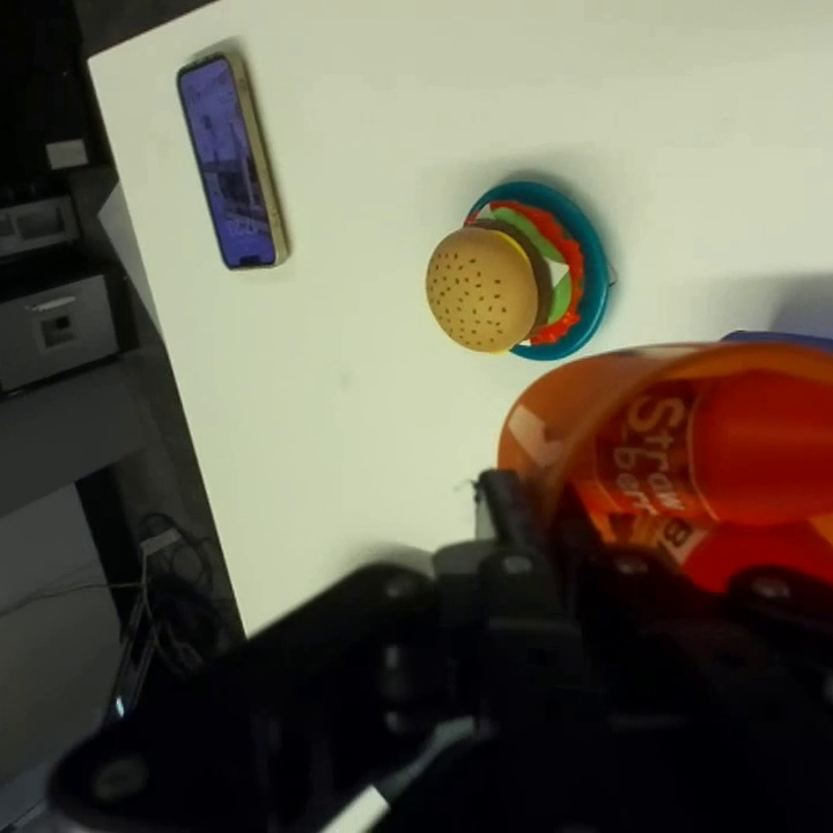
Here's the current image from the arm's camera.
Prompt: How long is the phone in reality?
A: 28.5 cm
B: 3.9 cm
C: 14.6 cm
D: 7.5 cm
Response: C: 14.6 cm

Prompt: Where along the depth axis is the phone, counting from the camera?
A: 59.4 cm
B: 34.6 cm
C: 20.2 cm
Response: A: 59.4 cm

